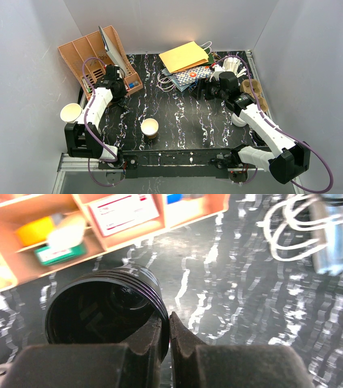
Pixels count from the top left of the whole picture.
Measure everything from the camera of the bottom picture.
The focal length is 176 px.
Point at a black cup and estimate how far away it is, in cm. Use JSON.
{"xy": [101, 311], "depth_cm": 18.0}
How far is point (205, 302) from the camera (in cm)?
30.1
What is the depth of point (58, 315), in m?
0.126
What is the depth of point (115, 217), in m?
0.201
